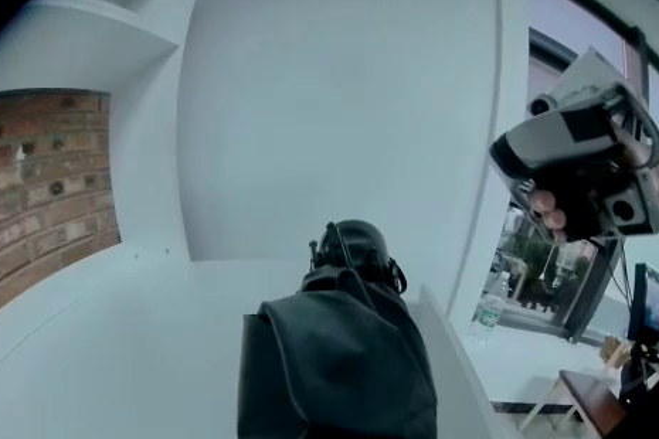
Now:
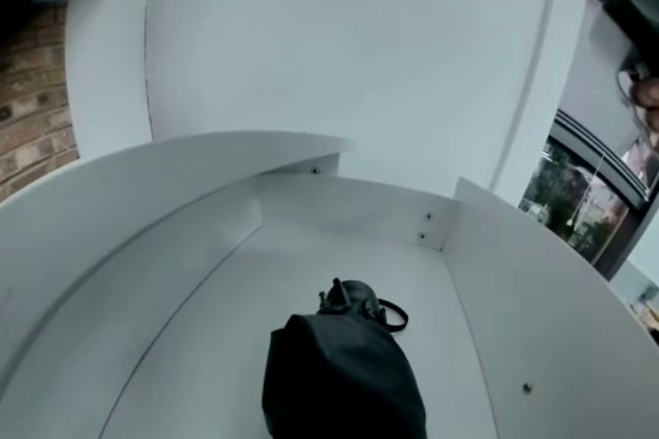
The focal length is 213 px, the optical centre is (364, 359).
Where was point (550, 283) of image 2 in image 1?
[455, 386]
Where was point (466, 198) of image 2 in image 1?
[425, 305]
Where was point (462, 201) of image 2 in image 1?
[423, 306]
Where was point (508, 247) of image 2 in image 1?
[441, 354]
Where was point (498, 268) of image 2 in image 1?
[437, 367]
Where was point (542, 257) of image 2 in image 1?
[453, 367]
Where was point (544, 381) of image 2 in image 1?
out of view
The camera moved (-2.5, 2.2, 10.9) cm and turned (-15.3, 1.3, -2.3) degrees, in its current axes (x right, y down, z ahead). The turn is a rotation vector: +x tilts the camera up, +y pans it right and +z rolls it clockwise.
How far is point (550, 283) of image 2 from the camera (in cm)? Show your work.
Same point in image 1: (455, 386)
Lens distortion: too large to triangulate
Depth: about 10.3 cm
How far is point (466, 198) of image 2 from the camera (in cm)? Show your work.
Same point in image 1: (425, 305)
Lens distortion: too large to triangulate
Depth: about 22.2 cm
